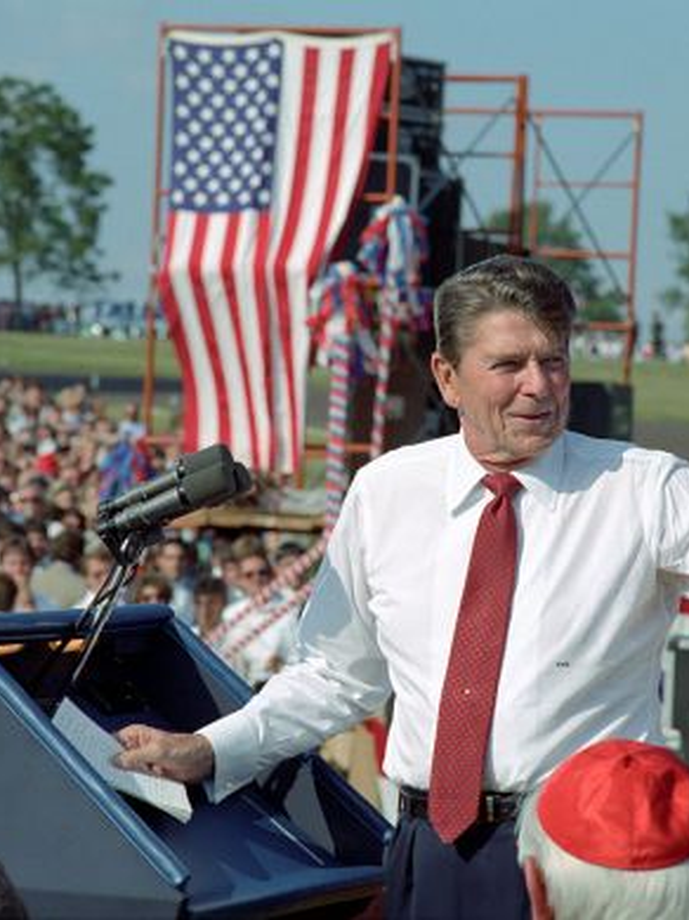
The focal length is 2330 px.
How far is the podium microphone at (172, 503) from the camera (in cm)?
327.9
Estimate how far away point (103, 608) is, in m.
3.336
